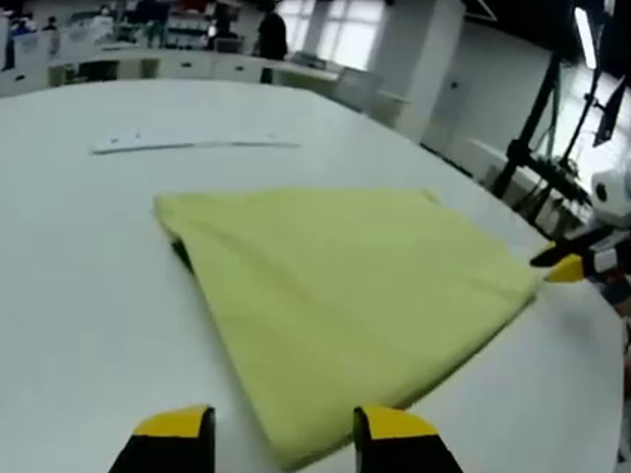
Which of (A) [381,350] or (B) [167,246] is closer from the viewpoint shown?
(A) [381,350]

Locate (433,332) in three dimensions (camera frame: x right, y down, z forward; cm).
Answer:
(8.4, 6.4, 20.2)

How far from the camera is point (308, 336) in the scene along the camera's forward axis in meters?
0.17

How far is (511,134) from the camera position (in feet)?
12.41

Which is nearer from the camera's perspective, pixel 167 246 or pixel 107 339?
pixel 107 339

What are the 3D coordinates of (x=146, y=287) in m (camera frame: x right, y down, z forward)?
(-0.098, 0.028, 0.164)

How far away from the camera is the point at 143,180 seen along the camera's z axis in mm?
261

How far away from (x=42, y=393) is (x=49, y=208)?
0.17 meters

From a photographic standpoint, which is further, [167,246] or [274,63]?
[274,63]

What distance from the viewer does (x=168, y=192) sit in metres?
0.26

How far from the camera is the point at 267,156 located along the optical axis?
0.39 metres

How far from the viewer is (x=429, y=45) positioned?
3.51 metres

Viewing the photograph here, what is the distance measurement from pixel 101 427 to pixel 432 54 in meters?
4.72

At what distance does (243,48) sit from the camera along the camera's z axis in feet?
12.39

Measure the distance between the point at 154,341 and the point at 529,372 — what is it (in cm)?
27.3

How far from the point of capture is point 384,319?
19.8cm

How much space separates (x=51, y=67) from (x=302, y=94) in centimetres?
179.0

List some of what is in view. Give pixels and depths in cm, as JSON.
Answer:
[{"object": "thin strip", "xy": [195, 145], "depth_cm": 36.3}, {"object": "folded garment", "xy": [347, 298], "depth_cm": 20.1}]
